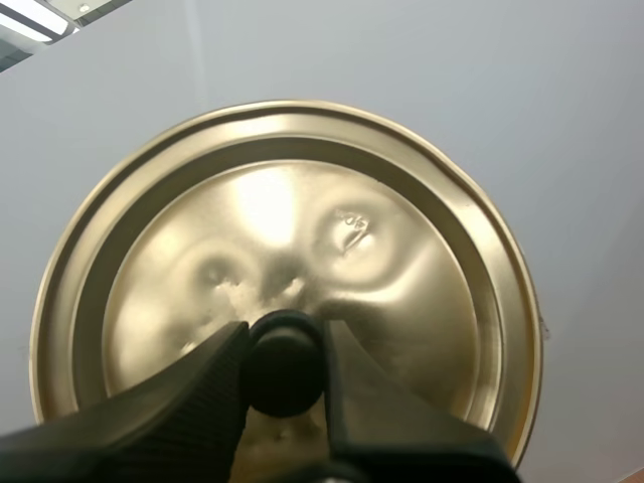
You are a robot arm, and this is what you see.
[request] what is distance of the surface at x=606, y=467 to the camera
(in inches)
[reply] It's roughly 21.4 inches from the lens.
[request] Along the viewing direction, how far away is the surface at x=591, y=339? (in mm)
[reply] The surface at x=591, y=339 sits about 478 millimeters away.
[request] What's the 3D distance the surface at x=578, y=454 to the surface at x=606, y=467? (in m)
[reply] Straight line: 0.057 meters.
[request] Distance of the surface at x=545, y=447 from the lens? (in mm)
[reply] Estimated at 517 millimeters.
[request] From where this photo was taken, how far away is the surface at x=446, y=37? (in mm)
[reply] That's 392 millimeters.
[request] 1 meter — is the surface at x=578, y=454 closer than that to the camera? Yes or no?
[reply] yes
